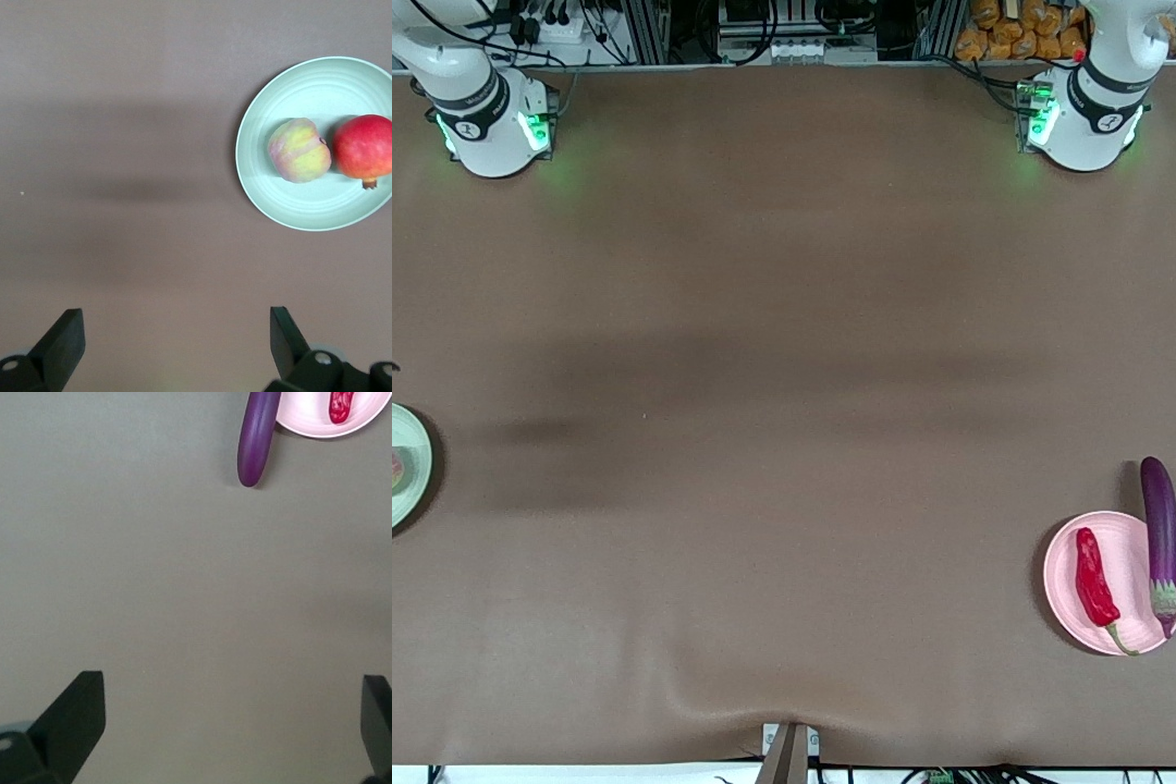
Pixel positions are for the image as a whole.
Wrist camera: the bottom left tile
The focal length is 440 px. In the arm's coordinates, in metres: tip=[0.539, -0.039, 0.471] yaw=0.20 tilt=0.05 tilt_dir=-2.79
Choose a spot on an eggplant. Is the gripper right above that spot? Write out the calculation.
Eggplant: pixel (264, 410)
Spot straight below the gripper: (269, 546)
Gap right in the picture ≈ -0.001 m
Gap up in the picture ≈ 0.180 m
Picture right, in the arm's axes = (cos(yaw), sin(yaw)) = (cos(0.20), sin(0.20)) = (0.980, 0.199)
Picture up, in the arm's axes = (-sin(yaw), cos(yaw)) = (-0.199, 0.980)
Move = gap right × picture right + gap up × picture up = -0.001 × (0.980, 0.199) + 0.180 × (-0.199, 0.980) = (-0.037, 0.176) m
New position = tip + move = (0.539, -0.039) + (-0.037, 0.176) = (0.502, 0.137) m
Distance to move = √((-0.037)² + 0.176²) = 0.180 m
Lined up (within 0.02 m)? 0.180 ≥ 0.02, so no
